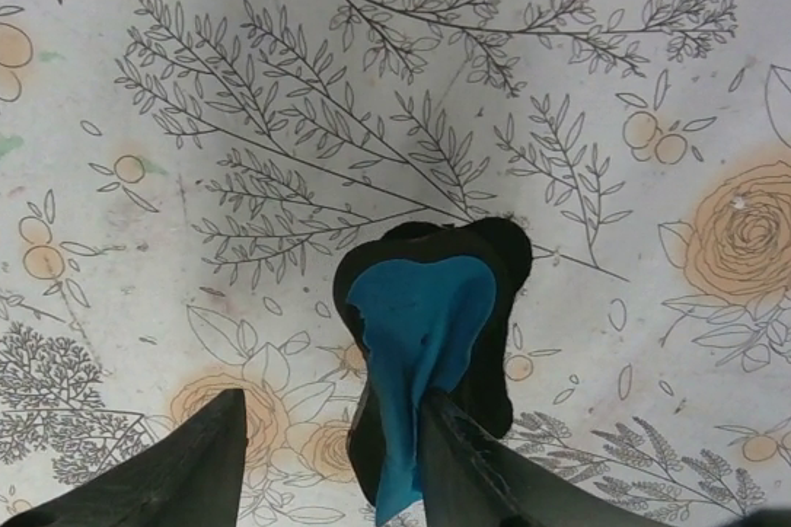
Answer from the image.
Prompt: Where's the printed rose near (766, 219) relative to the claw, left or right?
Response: right

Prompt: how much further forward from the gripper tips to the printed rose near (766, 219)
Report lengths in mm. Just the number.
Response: 55

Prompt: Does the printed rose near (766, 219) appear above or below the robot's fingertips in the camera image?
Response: above

